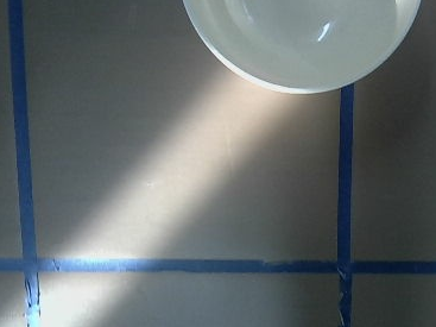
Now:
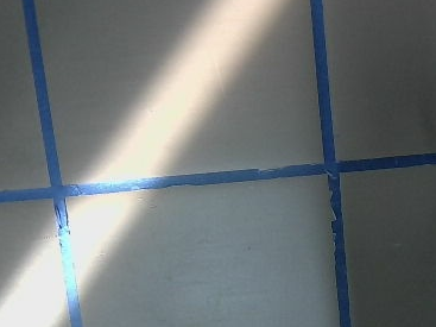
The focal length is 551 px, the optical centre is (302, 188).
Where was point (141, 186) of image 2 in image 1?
[129, 267]
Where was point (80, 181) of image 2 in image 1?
[57, 255]
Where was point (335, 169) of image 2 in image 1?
[349, 269]
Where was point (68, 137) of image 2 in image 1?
[48, 204]
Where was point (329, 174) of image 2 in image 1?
[341, 274]
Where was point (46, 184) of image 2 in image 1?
[18, 255]
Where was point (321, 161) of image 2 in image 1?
[334, 259]
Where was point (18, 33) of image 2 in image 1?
[1, 81]
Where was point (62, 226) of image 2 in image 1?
[32, 304]
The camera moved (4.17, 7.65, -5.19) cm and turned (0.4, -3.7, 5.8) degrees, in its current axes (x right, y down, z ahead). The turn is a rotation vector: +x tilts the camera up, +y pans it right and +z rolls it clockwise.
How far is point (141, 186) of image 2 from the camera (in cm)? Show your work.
Same point in image 1: (129, 267)
Lens distortion: small
Corrected for the turn = (129, 267) rotated by (-0.4, 3.7, -5.8) degrees = (176, 285)
Disparity in y = 285 - 186 = 99 px
Pixels from centre = 285 - 188 = 97 px
Depth = (focal length × move down - pixels from centre × move ahead) / disparity = (551 × 7.65 - 97 × (-5.19)) / 99 = (4215.15 - (-503.43)) / 99 = 4718.58 / 99 = 47.7 cm
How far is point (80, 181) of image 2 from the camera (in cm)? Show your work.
Same point in image 1: (57, 255)
Lens distortion: small
Corrected for the turn = (57, 255) rotated by (-0.4, 3.7, -5.8) degrees = (106, 279)
Disparity in y = 279 - 181 = 98 px
Pixels from centre = 279 - 188 = 91 px
Depth = (focal length × move down - pixels from centre × move ahead) / disparity = (551 × 7.65 - 91 × (-5.19)) / 98 = (4215.15 - (-472.29)) / 98 = 4687.44 / 98 = 47.8 cm
